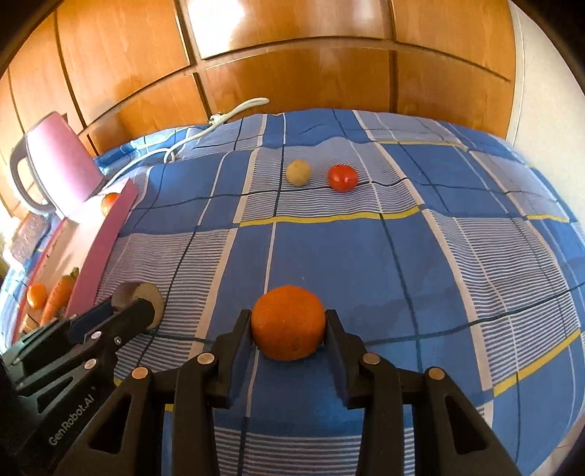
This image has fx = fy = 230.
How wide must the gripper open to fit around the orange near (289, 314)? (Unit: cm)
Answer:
~3.6 centimetres
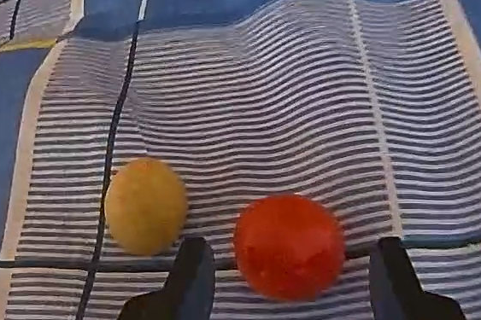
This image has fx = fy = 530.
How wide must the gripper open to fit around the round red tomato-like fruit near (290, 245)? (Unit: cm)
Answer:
~2.8 centimetres
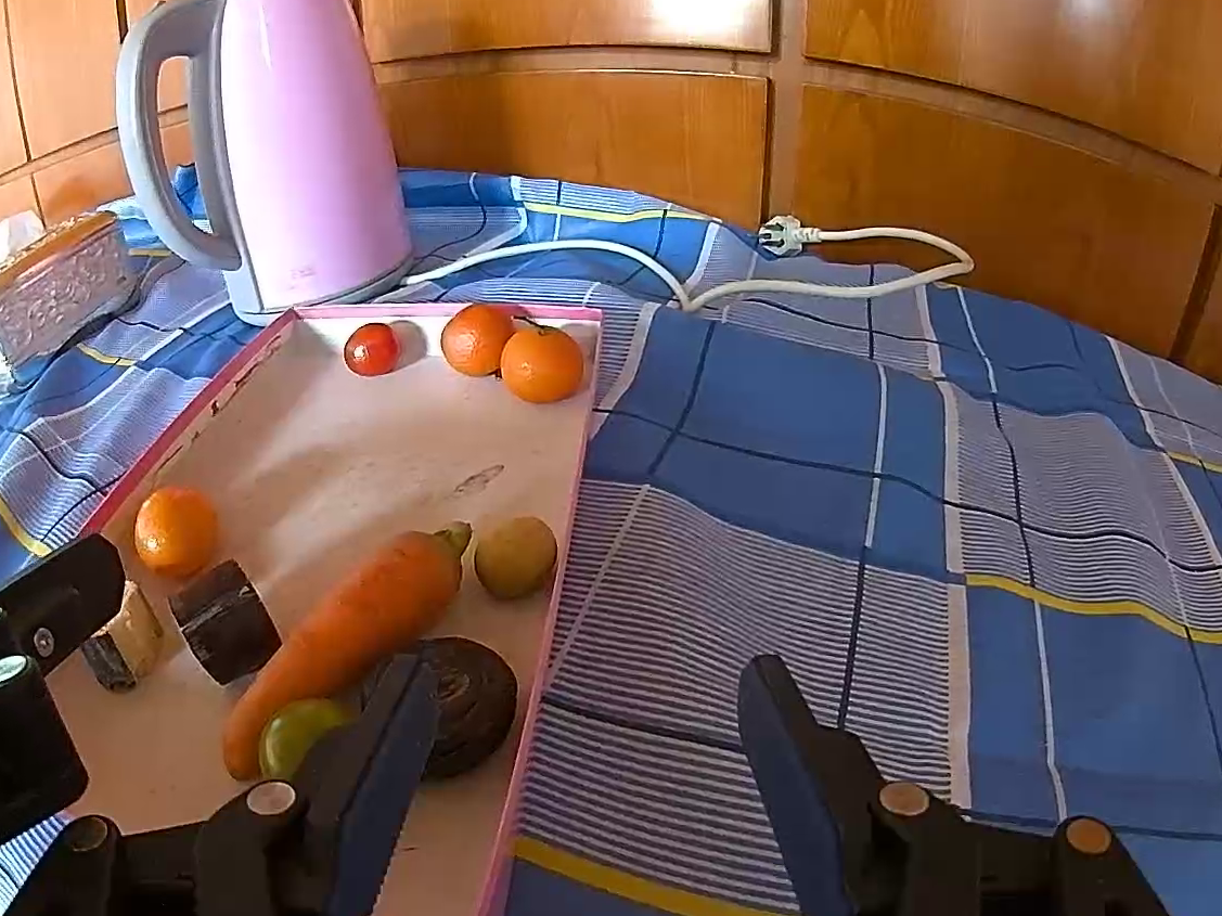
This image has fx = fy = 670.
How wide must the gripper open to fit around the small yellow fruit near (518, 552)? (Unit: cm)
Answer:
~2.9 centimetres
